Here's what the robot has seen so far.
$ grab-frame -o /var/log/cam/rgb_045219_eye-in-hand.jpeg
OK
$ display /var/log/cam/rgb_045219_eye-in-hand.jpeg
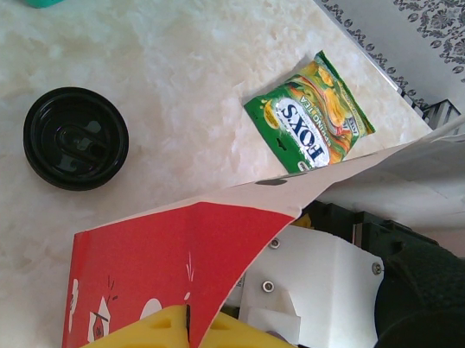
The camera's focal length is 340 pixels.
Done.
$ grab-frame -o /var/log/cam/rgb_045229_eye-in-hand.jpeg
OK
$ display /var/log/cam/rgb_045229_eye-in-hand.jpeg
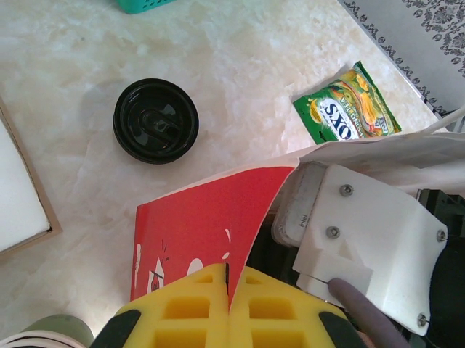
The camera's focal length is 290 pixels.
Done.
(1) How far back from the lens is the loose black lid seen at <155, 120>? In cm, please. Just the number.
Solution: 31.8
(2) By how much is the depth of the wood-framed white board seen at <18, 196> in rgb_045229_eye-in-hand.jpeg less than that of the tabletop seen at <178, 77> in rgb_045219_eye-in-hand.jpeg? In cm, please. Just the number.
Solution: 16.2
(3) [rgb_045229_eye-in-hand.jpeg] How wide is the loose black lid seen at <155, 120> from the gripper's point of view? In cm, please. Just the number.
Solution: 9.0
